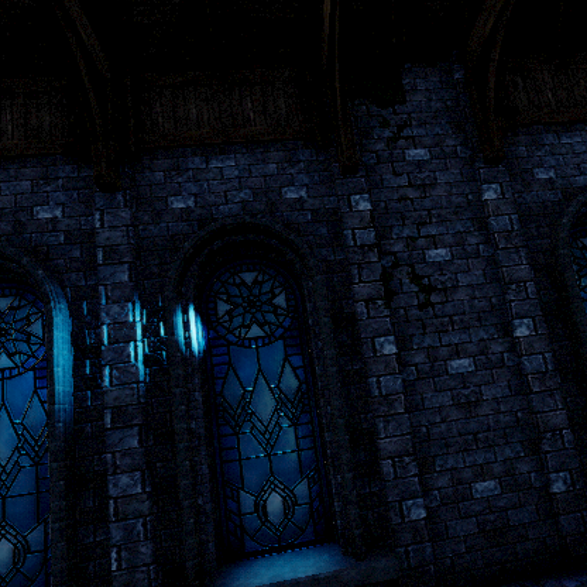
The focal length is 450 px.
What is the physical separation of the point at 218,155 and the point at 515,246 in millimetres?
4126

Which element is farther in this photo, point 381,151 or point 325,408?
point 381,151

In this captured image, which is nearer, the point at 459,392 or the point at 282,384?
the point at 459,392

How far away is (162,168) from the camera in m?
6.30

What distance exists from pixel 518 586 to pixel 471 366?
2.55 m

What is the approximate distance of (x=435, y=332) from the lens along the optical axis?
553cm

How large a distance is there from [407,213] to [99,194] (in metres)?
3.88

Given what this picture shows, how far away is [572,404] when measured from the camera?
519 centimetres

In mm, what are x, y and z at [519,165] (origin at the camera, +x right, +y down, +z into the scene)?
(3234, -1812, 6309)

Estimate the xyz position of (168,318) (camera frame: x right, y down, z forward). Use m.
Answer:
(-1.39, 0.31, 5.36)

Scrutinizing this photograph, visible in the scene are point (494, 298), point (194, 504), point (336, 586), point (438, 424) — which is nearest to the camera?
point (336, 586)

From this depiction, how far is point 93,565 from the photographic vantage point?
4779mm

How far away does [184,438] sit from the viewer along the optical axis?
4944 millimetres

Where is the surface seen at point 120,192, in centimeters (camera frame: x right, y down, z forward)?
(-209, -121, 612)

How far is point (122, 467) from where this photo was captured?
5.03 m

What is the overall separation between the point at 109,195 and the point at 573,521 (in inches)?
271

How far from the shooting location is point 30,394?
5.78 metres

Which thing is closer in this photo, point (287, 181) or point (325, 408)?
point (325, 408)

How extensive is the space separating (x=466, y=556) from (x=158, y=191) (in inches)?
229

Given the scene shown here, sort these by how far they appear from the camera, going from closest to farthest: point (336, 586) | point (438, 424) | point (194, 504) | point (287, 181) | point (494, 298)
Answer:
point (336, 586) < point (194, 504) < point (438, 424) < point (494, 298) < point (287, 181)

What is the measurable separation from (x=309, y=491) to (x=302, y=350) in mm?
1770

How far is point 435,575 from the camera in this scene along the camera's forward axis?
4.55m

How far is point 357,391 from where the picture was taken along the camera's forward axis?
209 inches
